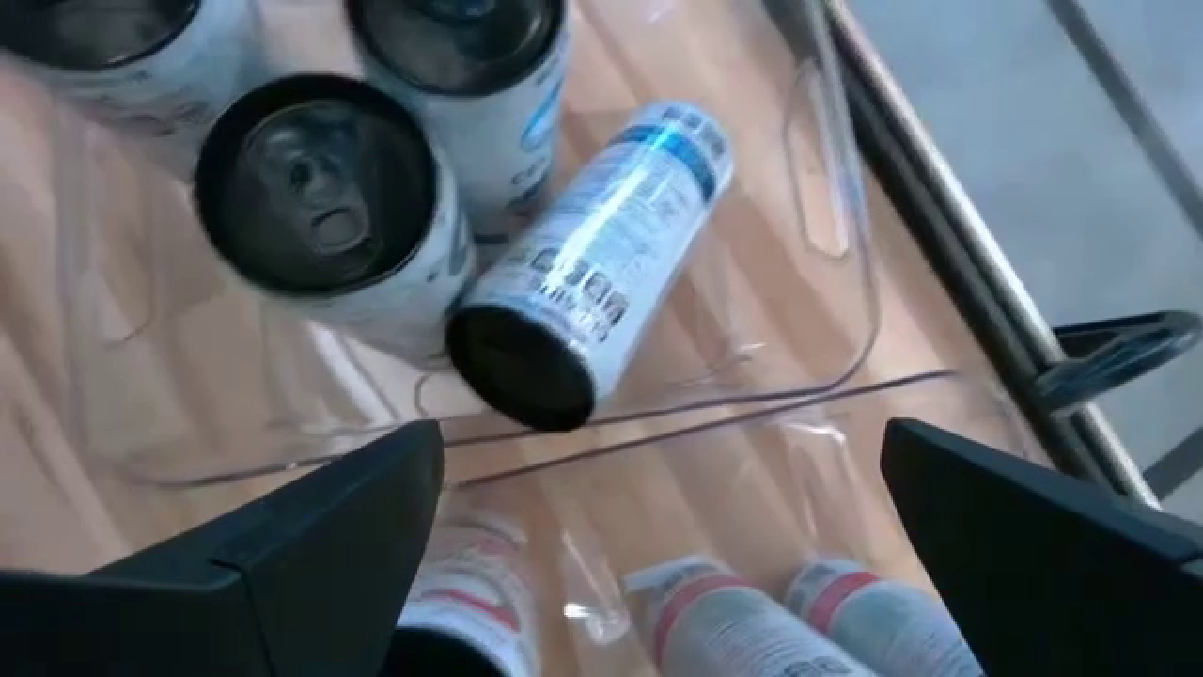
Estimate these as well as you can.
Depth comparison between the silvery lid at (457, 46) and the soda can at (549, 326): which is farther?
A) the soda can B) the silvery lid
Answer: A
